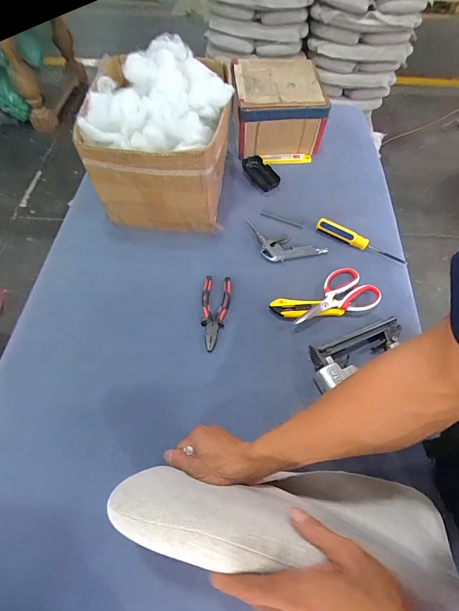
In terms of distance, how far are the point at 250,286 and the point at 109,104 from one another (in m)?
0.407

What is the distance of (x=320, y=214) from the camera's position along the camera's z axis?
73.5 cm

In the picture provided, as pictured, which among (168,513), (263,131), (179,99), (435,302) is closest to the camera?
(168,513)

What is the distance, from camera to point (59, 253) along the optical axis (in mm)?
668

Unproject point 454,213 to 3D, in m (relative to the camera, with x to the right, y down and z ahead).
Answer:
(1.234, -0.504, 1.731)

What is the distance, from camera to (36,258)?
1.596 metres

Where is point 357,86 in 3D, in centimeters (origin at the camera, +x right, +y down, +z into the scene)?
(59.3, -101.4, 146.9)

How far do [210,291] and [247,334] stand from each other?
0.367 ft

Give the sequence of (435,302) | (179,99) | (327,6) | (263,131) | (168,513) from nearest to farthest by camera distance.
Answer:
(168,513)
(179,99)
(263,131)
(327,6)
(435,302)

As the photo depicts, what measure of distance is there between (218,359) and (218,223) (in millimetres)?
306

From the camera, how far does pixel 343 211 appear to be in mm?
737

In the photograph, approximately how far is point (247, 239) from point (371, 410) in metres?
0.470

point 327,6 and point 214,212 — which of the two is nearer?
point 214,212

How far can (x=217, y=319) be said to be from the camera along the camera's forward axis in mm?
587

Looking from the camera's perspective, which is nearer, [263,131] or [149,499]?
[149,499]

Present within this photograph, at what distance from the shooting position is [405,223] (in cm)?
172.5

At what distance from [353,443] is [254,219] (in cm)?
52.5

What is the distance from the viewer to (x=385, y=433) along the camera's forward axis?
0.298 m

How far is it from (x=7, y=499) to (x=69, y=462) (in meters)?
0.092

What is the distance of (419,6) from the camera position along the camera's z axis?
1162mm

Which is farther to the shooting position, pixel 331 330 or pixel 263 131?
pixel 263 131

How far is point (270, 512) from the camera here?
30.1cm

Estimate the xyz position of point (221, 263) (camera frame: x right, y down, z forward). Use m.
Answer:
(-0.016, -0.085, 0.649)
